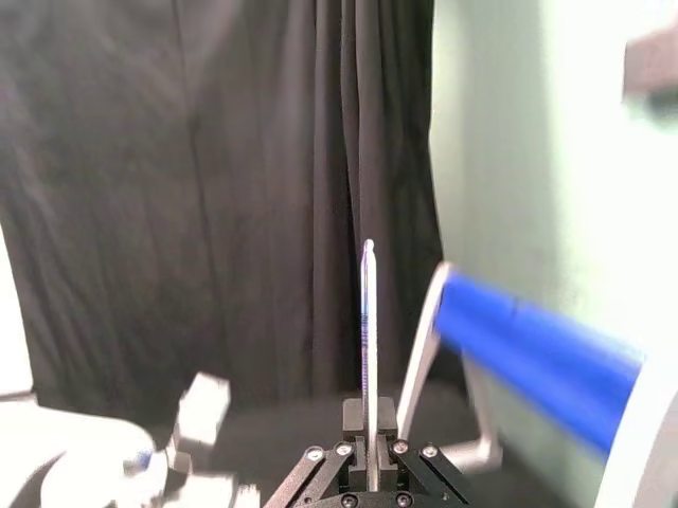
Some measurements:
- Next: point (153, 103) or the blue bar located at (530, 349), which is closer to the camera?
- the blue bar located at (530, 349)
